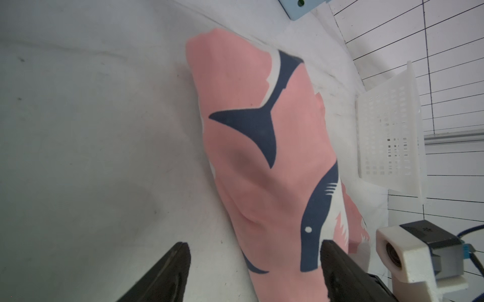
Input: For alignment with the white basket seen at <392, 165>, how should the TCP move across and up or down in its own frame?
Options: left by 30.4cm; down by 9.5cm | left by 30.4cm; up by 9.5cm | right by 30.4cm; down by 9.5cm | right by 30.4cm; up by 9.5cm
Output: right by 30.4cm; down by 9.5cm
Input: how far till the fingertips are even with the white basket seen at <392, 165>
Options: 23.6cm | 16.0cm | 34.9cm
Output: 23.6cm
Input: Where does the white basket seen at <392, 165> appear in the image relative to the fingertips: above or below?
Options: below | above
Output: above
